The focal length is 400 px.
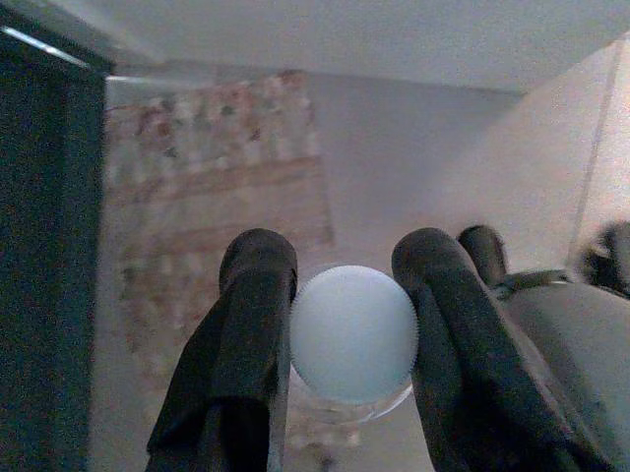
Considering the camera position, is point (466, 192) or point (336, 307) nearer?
point (336, 307)

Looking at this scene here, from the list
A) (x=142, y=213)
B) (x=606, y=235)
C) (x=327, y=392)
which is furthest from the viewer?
(x=142, y=213)

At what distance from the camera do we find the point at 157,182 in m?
0.660

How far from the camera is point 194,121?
63.9cm

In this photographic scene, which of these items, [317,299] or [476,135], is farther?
[476,135]

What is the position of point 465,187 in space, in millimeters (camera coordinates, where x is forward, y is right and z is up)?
(597, 216, 71)

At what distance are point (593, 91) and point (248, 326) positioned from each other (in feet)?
2.193

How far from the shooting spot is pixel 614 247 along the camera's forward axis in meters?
0.576

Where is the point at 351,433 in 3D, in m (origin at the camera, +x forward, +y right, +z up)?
(0.665, 0.052, -0.331)

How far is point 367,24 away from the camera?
401mm

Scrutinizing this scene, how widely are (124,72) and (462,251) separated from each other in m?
0.705

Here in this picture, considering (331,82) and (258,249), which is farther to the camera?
(331,82)

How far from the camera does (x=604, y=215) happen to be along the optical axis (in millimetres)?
579

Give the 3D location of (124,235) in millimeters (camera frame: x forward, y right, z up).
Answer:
(679, -334, -1)

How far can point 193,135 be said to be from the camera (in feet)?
2.108

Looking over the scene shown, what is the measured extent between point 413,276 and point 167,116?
2.129 ft

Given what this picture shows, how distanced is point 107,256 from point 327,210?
389 millimetres

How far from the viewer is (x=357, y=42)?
0.457 metres

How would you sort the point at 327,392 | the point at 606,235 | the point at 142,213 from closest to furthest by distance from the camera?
the point at 327,392 → the point at 606,235 → the point at 142,213

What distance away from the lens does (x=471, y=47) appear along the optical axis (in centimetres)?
42.4

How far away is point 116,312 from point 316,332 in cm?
72.4

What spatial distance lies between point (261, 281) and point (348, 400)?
0.029m

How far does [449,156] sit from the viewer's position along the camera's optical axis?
594mm
